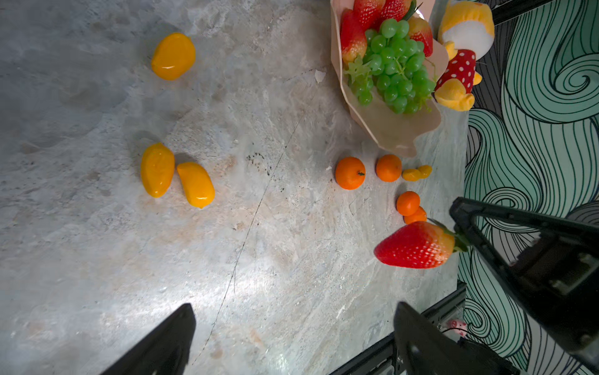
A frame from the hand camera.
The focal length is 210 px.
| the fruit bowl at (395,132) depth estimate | 31.9 centimeters |
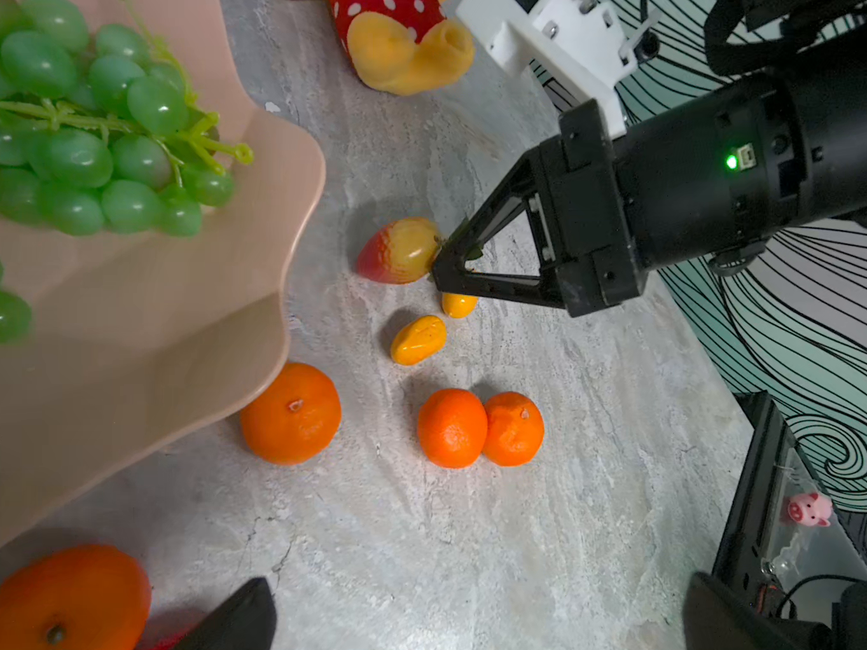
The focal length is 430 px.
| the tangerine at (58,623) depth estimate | 12.8 centimeters |
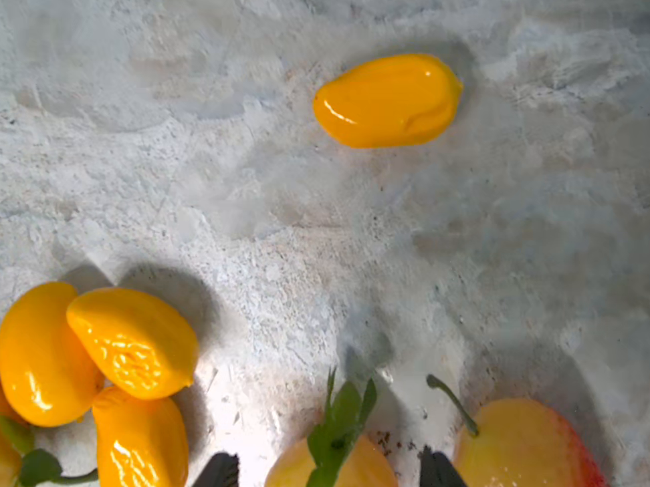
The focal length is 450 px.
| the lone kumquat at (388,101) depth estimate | 11.7 centimeters |
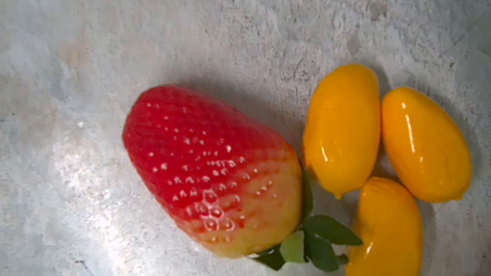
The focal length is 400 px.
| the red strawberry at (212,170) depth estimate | 11.0 centimeters |
